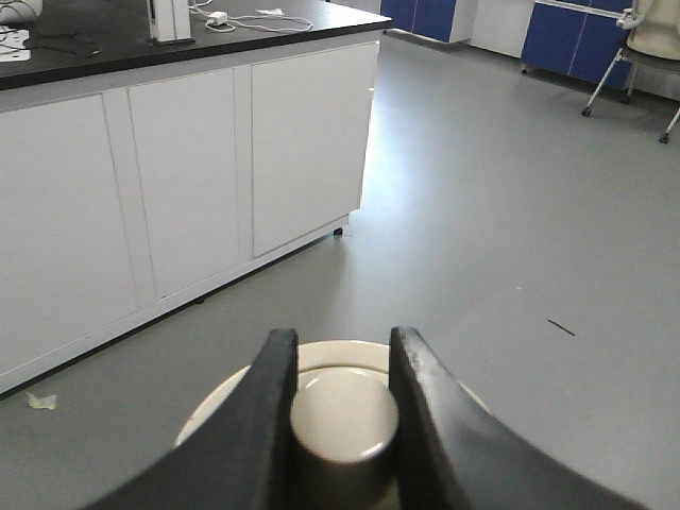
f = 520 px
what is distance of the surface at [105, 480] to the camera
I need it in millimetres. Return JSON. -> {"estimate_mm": 1149}
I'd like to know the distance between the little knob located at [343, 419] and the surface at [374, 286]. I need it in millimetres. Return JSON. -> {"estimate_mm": 1708}
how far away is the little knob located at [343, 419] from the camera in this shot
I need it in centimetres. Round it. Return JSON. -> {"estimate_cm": 9}
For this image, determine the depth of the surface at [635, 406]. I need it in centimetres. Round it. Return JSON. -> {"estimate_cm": 143}
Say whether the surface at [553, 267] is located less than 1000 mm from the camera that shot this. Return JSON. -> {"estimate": false}
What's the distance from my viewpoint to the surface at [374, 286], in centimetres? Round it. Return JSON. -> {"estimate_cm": 179}
